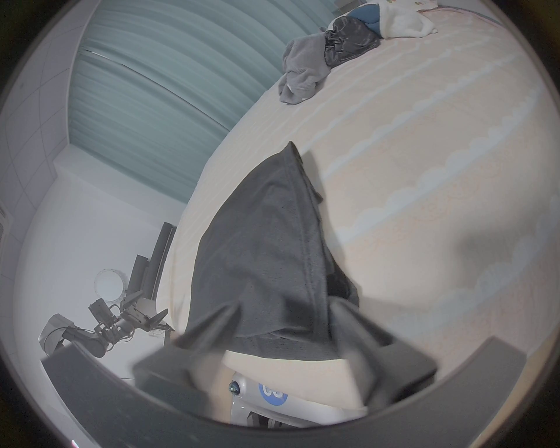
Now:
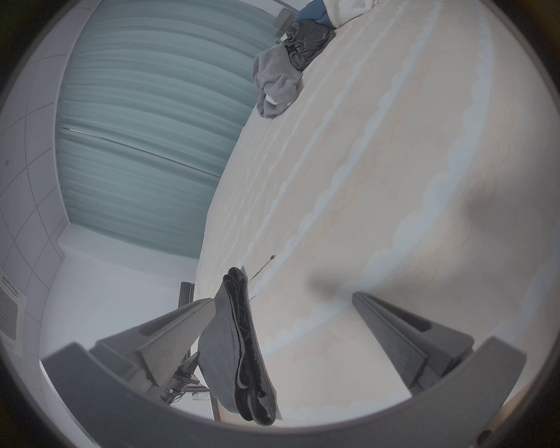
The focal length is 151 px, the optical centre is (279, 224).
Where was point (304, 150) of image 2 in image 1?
hidden
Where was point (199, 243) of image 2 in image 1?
[191, 189]
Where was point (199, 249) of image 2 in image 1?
[189, 195]
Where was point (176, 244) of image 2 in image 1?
[169, 184]
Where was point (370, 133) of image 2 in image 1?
[329, 170]
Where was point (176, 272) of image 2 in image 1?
[162, 211]
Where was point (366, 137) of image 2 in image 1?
[325, 172]
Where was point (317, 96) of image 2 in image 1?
[324, 107]
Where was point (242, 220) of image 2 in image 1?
[230, 188]
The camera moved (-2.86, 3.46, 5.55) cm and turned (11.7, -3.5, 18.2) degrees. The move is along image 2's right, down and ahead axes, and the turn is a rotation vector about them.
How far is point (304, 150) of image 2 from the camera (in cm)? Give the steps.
In image 1: hidden, so can't triangulate
Depth by eye ≈ 18.4 cm
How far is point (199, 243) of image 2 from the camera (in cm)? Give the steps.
In image 1: (191, 189)
Lens distortion: too large to triangulate
Depth by eye ≈ 217.9 cm
